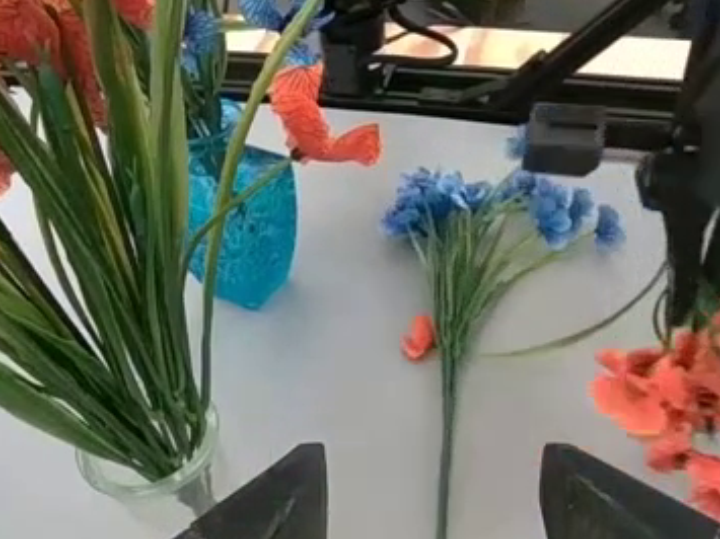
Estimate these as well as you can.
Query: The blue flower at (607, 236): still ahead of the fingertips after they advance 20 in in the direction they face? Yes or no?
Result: no
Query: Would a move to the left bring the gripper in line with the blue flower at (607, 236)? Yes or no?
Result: no
